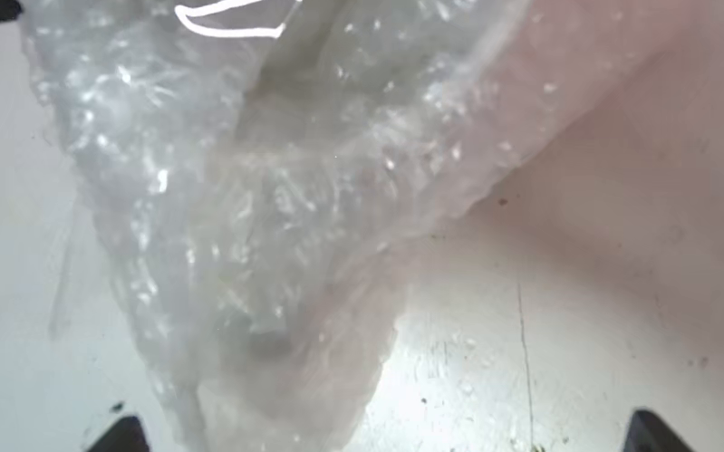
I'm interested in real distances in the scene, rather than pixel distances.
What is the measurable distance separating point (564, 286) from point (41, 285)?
0.188 metres

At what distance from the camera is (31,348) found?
0.245 m

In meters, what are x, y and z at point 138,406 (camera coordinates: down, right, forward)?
(0.055, -0.076, 0.230)

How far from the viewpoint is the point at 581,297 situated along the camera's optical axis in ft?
0.579

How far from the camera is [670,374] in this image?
17.1 centimetres

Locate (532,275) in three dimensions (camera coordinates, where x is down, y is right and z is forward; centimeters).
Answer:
(1.2, 5.0, 18.1)

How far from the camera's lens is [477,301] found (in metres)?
0.187

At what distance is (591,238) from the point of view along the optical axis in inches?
6.84

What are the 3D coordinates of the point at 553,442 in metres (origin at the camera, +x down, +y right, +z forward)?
(0.055, 0.055, 0.183)

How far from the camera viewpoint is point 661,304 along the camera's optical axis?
17.0 centimetres

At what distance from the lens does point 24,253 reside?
0.799ft

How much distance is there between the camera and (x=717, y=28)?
0.156 m

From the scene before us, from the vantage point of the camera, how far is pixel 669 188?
165 millimetres
